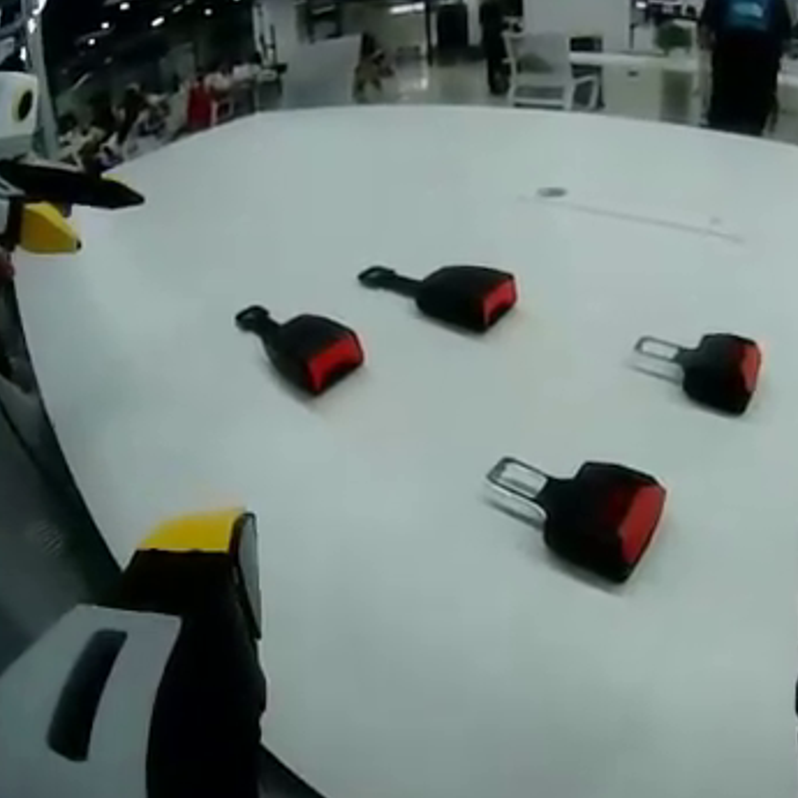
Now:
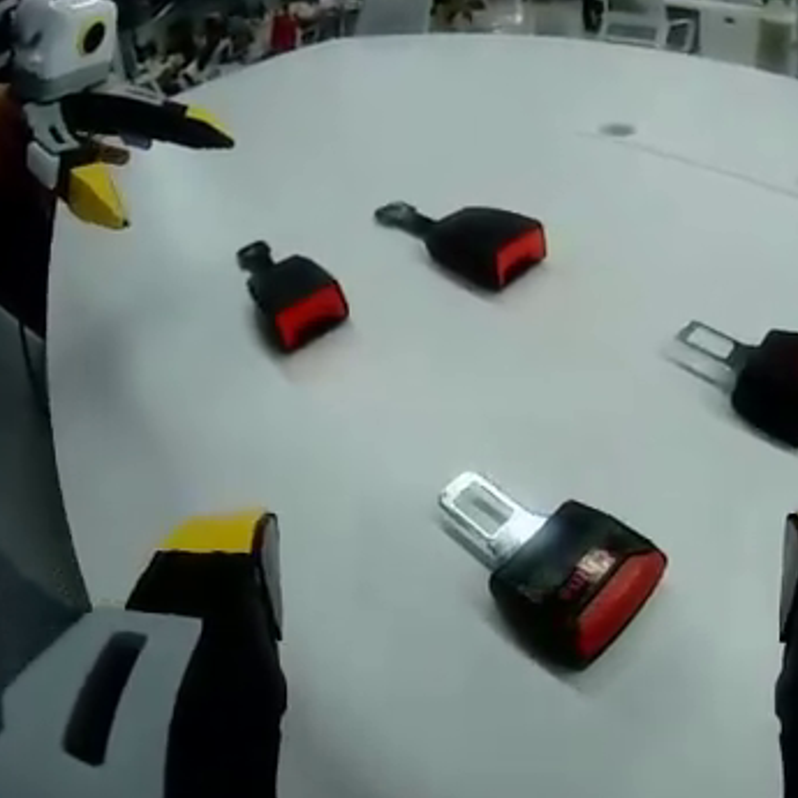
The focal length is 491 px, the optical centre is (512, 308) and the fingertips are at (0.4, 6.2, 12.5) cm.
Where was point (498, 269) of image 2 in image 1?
[484, 312]
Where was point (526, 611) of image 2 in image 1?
[573, 542]
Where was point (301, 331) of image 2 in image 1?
[328, 375]
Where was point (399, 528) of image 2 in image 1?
[453, 510]
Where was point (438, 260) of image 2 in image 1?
[425, 311]
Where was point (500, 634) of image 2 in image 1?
[551, 568]
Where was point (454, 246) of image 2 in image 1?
[442, 297]
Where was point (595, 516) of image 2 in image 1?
[609, 468]
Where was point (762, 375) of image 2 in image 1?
[702, 367]
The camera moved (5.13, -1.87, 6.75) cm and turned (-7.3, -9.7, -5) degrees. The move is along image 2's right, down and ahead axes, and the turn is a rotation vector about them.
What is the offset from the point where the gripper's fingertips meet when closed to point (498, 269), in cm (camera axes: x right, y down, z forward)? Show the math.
Match in image 1: (484, 312)
Lens distortion: small
Without the rotation = (484, 312) rotated by (7.3, 9.7, 5) degrees = (570, 250)
Shift in x = 570 − 498 = 72 px
Pixels from centre = 570 − 512 = 58 px
Depth = (focal length × move right − pixels from centre × move ahead) / shift = (491 × 5.13 − 58 × 6.75) / 72 = (2518.83 − 391.5) / 72 = 2127.33 / 72 = 29.5 cm
Right of the camera = (x − centre x) × depth / focal length = (498 − 512) × 29.5 / 491 = -0.8 cm
Down from the camera = (y − centre y) × depth / focal length = (269 − 308) × 29.5 / 491 = -2.3 cm
Offset = (right, down, depth) − fingertips = (-0.8, -2.3, 29.5) − (0.4, 6.2, 12.5) = (-1.2, -8.5, 17.0) cm
Would the fingertips close on that exact spot? no
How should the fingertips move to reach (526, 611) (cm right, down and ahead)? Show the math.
Match in image 1: (573, 542)
Lens distortion: too large to triangulate
Depth ≈ 14.2 cm
Right of the camera ≈ 0.5 cm
Down from the camera ≈ 10.2 cm
Offset = (right, down, depth) − fingertips = (0.5, 10.2, 14.2) − (0.4, 6.2, 12.5) = (0.1, 4.0, 1.7) cm
Would the fingertips close on that exact spot? no
